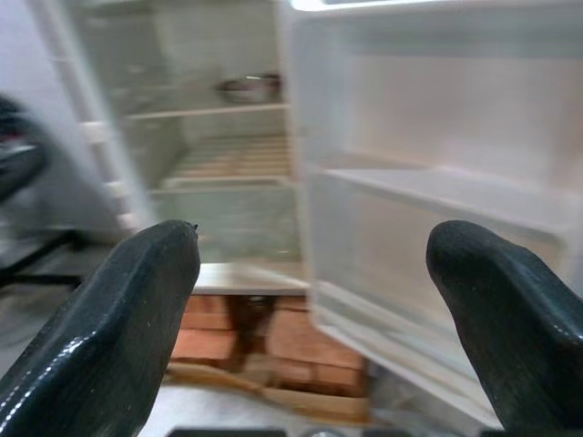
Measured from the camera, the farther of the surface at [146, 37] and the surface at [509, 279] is the surface at [146, 37].
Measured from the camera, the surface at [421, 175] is 44.8 cm away.
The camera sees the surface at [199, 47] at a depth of 88.2 cm.
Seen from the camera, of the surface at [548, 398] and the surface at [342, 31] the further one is the surface at [342, 31].
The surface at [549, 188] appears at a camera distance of 36.1 cm.
